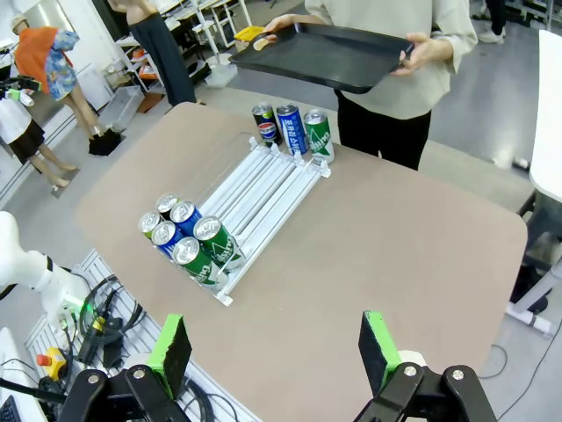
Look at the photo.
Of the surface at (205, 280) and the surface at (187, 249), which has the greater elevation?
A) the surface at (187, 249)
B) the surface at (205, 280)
A
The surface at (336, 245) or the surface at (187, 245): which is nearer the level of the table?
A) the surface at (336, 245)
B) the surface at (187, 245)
A
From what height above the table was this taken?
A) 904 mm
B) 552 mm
B
